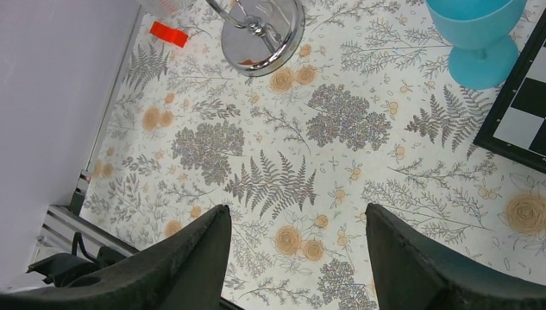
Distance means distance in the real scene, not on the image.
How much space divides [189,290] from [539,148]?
39.7 cm

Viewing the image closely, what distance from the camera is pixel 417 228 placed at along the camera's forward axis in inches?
16.73

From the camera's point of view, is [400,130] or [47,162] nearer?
[400,130]

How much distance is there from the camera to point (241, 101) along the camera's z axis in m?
0.603

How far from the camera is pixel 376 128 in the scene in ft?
1.564

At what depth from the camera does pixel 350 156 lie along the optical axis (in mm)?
487

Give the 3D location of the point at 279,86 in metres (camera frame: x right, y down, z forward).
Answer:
(0.012, -0.103, 0.569)

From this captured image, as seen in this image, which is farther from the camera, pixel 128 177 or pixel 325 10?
pixel 128 177

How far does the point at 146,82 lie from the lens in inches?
29.00

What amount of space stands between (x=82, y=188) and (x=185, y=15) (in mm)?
413

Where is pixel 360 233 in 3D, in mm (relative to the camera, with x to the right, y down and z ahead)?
(110, 99, 460)

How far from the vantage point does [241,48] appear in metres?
0.601

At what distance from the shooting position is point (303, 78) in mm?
551

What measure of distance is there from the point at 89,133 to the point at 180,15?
0.346 metres

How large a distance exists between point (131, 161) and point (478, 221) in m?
0.588

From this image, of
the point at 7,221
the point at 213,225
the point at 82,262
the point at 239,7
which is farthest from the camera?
the point at 7,221

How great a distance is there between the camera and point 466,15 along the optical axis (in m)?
0.357

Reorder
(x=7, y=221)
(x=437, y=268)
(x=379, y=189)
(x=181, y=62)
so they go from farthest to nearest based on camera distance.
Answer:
(x=7, y=221)
(x=181, y=62)
(x=379, y=189)
(x=437, y=268)

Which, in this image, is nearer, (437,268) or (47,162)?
(437,268)

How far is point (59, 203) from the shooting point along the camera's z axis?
0.842 metres

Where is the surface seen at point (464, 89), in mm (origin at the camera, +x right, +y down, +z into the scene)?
(228, -78, 428)

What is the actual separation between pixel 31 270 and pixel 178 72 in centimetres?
38.7

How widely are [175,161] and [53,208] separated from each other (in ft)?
1.161
